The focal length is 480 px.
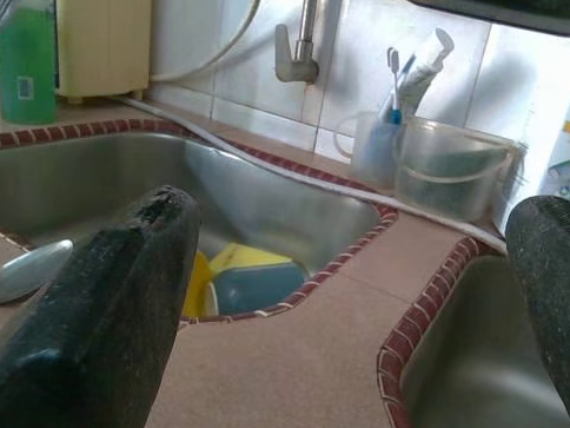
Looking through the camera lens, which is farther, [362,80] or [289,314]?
[362,80]

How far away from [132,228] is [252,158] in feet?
1.76

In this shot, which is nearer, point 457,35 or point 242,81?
point 457,35

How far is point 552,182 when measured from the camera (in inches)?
16.49

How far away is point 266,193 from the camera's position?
610 mm

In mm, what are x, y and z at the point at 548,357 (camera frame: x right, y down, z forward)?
(48, 26, 84)

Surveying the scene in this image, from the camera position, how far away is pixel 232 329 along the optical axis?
11.16 inches

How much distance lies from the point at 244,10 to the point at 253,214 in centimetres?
29.2

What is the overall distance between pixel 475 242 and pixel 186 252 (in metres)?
0.42

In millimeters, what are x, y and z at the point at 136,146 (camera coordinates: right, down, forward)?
(-206, -94, 665)

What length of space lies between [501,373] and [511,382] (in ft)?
0.04

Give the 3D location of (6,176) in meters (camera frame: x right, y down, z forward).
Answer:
(-0.310, -0.043, 0.543)

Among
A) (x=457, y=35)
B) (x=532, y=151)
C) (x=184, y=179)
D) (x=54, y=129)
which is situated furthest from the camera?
(x=184, y=179)

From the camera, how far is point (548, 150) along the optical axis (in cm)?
41.3

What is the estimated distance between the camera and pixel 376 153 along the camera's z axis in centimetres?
54.6

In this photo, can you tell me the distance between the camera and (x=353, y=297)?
0.33m

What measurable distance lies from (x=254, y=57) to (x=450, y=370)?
0.48m

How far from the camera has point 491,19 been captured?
1.626 ft

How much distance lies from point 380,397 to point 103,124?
536mm

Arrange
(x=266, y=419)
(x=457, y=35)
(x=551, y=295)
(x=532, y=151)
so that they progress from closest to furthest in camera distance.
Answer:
1. (x=551, y=295)
2. (x=266, y=419)
3. (x=532, y=151)
4. (x=457, y=35)

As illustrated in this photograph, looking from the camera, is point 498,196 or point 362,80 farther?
point 362,80

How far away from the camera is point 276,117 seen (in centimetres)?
68.3

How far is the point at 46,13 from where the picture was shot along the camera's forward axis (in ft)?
1.78
